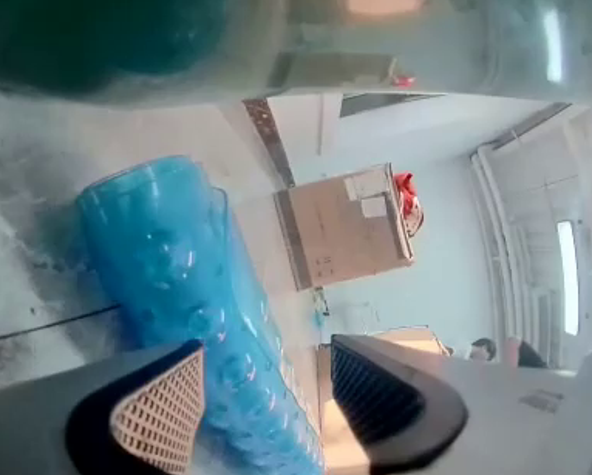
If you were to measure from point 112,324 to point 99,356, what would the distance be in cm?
2.1

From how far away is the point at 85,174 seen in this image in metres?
0.106

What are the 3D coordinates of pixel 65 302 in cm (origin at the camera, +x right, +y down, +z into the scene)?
(-11.3, 3.4, 8.1)

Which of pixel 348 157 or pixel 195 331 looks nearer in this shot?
pixel 195 331

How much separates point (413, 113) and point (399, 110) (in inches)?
4.39

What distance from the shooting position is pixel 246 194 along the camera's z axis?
557mm

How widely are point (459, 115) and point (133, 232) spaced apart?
2224 millimetres

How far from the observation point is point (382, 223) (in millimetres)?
978

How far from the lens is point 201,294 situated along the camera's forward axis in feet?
0.391

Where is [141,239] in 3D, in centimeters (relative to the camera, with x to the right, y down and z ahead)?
(-7.9, 0.1, 10.3)

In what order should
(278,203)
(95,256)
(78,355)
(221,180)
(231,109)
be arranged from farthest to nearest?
(278,203) → (231,109) → (221,180) → (95,256) → (78,355)

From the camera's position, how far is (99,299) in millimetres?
105

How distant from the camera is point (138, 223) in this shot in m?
0.103

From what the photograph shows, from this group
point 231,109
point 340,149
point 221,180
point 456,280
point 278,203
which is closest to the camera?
point 221,180

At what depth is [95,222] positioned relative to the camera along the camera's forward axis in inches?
3.84

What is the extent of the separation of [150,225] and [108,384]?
0.076 meters

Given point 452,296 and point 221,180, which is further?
point 452,296

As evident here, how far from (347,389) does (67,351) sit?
0.138 meters

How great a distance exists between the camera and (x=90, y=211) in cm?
9.7

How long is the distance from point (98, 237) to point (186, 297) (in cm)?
6.0

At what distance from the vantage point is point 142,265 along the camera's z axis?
105mm

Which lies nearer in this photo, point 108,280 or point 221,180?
point 108,280

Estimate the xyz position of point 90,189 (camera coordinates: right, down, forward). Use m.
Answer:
(-0.115, -0.027, 0.099)
